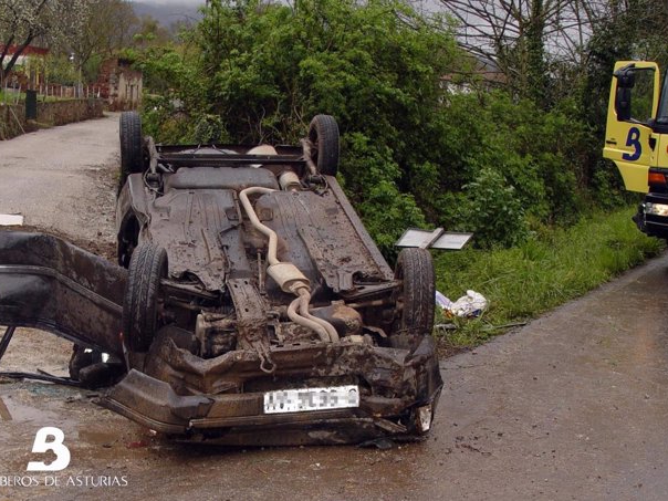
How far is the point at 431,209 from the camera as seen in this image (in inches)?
505

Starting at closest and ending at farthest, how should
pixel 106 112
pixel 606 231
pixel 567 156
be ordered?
pixel 606 231 < pixel 567 156 < pixel 106 112

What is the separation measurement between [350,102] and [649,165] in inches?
146

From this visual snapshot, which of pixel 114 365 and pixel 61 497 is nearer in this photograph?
pixel 61 497

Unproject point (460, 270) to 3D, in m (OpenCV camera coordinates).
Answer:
(1.42, 0.22, 10.69)

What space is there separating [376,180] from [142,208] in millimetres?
5229

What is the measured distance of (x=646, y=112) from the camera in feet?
52.8

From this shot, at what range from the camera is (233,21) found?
41.4 feet

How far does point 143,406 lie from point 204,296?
0.92 m

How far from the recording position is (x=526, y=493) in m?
4.97

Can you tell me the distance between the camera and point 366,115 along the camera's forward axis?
39.9 feet

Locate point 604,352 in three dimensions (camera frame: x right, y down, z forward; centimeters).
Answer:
(226, 85, 800)

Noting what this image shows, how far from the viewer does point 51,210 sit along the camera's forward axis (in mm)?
12920

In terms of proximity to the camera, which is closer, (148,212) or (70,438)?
(70,438)

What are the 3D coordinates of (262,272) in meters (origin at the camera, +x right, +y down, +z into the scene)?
(-0.47, 0.14, 6.26)

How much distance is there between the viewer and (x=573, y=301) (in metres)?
9.91

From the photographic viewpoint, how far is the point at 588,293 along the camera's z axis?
33.9 ft

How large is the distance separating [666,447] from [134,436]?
3.21m

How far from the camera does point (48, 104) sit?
31298 millimetres

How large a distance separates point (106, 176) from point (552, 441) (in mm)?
13625

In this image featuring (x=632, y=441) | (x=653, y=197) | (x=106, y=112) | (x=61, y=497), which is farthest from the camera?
(x=106, y=112)

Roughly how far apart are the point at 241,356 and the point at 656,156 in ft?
24.5

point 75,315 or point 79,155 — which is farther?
point 79,155
